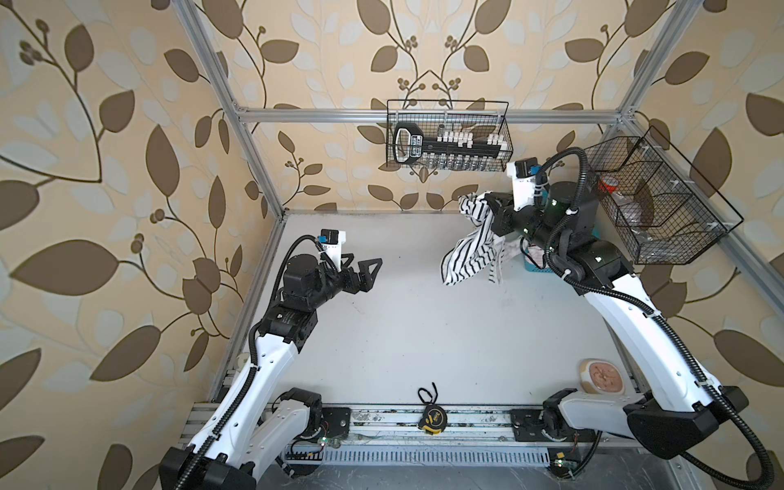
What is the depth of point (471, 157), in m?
0.88
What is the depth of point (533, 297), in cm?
98.1
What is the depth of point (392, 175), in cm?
113.0
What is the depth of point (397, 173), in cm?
112.1
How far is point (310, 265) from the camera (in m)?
0.55
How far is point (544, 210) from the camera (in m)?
0.49
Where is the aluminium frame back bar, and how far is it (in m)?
(237, 116), 0.927 m
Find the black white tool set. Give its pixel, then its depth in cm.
(448, 149), 85.0 cm
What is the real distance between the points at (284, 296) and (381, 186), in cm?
70.3
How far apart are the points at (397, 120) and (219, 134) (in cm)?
53.2
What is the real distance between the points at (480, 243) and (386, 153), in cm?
37.7
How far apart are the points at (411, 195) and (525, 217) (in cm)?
68.8
